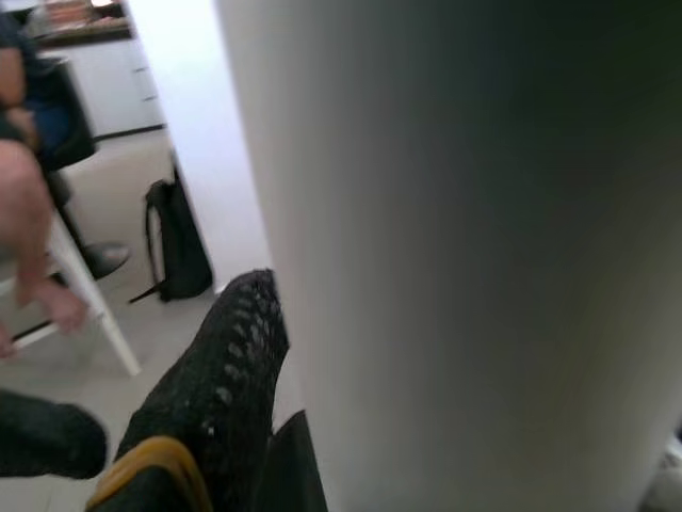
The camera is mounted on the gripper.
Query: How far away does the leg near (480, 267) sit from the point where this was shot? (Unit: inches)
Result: 2.4 inches.
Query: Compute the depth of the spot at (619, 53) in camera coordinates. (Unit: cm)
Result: 5.6 centimeters.
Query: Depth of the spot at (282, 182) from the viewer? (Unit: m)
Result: 0.065 meters.
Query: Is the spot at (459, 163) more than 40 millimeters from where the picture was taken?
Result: Yes.
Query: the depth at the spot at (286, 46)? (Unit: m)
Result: 0.064 meters.
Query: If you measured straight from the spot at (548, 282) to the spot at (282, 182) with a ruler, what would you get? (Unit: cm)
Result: 4.1 centimeters.
